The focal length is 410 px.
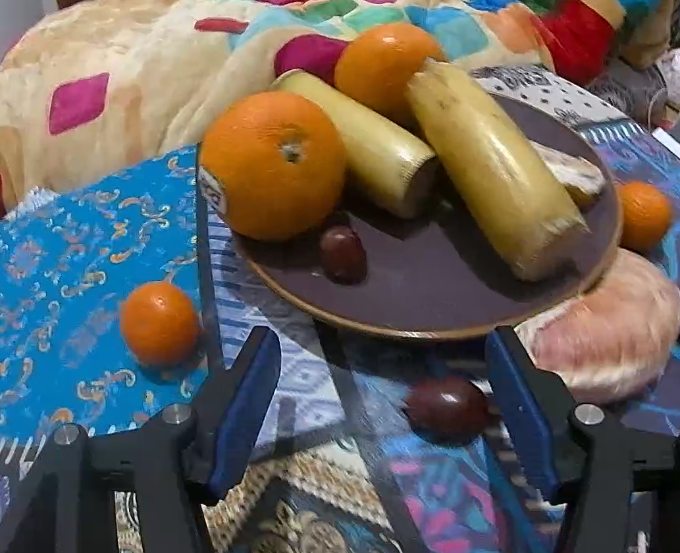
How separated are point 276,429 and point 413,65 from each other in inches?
7.07

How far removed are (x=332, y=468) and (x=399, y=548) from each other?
35mm

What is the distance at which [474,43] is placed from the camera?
1.513 feet

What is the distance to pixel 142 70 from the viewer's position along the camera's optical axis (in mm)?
407

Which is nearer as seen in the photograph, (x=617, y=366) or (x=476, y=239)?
(x=617, y=366)

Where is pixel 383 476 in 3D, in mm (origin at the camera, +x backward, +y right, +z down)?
(-120, 12, 66)

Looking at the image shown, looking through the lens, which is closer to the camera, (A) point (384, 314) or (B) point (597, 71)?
(A) point (384, 314)

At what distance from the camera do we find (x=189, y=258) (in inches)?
7.56

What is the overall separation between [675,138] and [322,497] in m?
0.724

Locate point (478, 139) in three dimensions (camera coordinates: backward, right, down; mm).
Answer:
(-143, 53, -52)

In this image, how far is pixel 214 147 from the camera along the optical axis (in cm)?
14.2

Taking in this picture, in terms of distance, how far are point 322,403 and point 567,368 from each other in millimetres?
83

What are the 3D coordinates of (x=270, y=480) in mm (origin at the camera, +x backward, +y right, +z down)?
(-123, -25, 69)

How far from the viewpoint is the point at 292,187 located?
147mm

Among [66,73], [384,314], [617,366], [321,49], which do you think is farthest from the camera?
[66,73]

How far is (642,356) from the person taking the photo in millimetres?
105

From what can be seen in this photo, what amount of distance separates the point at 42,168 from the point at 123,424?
430mm

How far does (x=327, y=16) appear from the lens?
519 millimetres

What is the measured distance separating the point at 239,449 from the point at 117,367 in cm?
10.3

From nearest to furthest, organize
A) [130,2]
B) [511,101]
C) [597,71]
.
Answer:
[511,101]
[597,71]
[130,2]

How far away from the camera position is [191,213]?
21.3 cm

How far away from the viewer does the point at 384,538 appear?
0.351ft

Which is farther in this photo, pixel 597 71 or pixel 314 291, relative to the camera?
pixel 597 71
